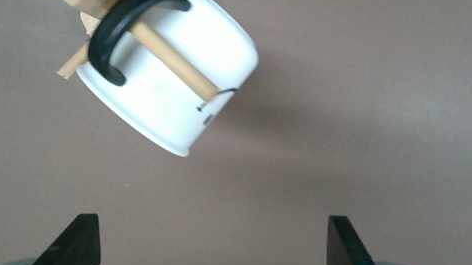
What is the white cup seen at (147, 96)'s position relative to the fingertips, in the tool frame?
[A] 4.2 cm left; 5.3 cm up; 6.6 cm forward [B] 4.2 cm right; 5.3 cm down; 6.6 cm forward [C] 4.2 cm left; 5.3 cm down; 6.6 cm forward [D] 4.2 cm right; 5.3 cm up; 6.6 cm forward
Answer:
A
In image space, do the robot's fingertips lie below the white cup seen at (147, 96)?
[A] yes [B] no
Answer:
A
